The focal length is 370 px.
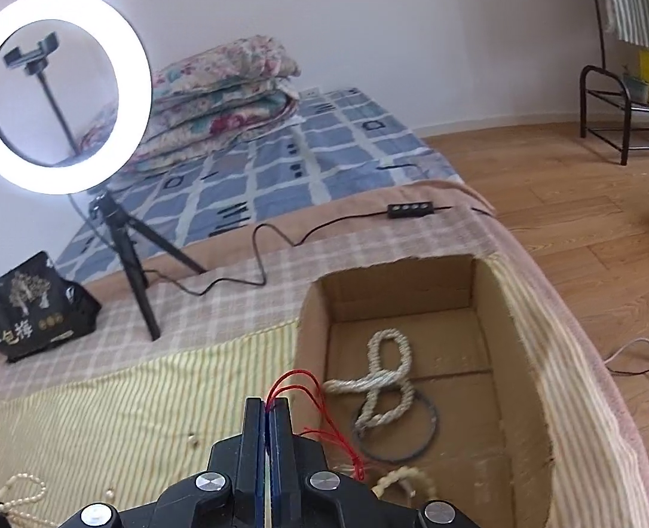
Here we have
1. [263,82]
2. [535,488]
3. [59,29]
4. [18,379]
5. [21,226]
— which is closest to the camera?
[535,488]

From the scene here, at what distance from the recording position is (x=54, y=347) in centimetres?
47.3

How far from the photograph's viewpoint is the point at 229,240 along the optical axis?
22.86 inches

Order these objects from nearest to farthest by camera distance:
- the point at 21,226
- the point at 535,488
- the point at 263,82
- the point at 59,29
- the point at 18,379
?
the point at 535,488, the point at 59,29, the point at 18,379, the point at 21,226, the point at 263,82

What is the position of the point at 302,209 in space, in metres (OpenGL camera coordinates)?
(-0.034, 0.090, -0.603)

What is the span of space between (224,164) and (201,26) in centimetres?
80.3

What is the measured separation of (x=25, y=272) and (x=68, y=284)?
0.077 metres

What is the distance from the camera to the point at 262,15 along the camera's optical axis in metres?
1.257

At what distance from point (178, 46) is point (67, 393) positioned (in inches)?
56.72

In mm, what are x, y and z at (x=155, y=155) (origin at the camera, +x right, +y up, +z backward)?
(-526, 366, -1060)

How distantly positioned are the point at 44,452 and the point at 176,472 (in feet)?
0.689

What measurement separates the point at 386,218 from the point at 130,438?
43.7cm

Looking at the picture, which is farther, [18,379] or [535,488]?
[18,379]

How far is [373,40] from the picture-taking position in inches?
53.75

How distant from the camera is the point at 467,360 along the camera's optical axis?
11.95 inches

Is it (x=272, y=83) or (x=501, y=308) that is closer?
(x=501, y=308)

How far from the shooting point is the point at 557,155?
4.246 ft

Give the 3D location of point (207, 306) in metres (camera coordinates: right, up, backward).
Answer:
(-0.151, -0.054, -0.459)

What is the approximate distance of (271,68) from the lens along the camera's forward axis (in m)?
0.954

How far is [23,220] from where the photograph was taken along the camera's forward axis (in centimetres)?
73.1

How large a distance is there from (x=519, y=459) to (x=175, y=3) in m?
1.706

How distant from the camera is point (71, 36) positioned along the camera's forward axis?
26.1 centimetres

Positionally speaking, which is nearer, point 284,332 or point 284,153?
point 284,332
